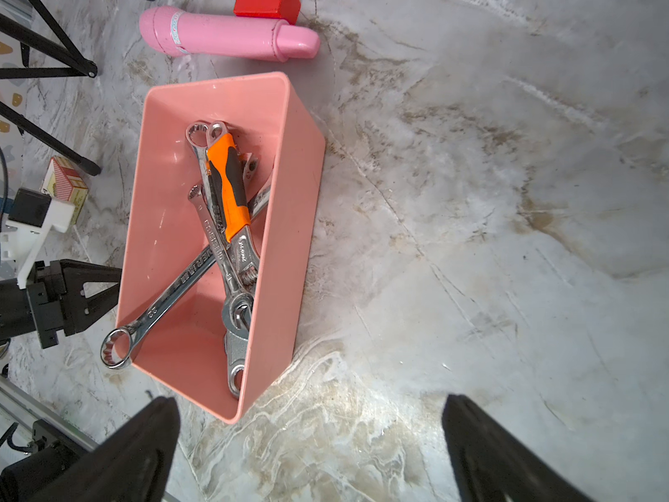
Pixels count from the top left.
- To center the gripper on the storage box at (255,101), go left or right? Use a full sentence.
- Relative to my fingers, the storage box at (255,101) is on my left.
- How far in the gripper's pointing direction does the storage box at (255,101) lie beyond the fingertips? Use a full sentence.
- In the pointing direction, the distance still to close between the jaws and the storage box at (255,101) is 7.7 in.
